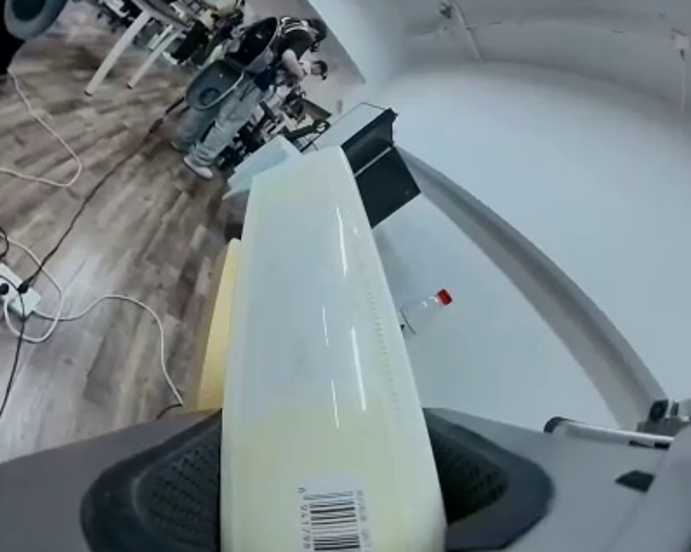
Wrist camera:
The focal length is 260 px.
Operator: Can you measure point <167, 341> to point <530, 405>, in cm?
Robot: I'd say 150.6cm.
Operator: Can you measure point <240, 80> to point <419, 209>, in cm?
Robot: I'd say 159.7cm.
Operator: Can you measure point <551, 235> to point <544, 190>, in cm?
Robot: I'd say 32.2cm.
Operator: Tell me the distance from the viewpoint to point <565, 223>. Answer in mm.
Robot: Around 1093mm.
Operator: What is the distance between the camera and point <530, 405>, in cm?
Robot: Estimated at 91.1cm.
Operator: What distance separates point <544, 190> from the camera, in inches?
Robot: Roughly 49.1in from the viewpoint.
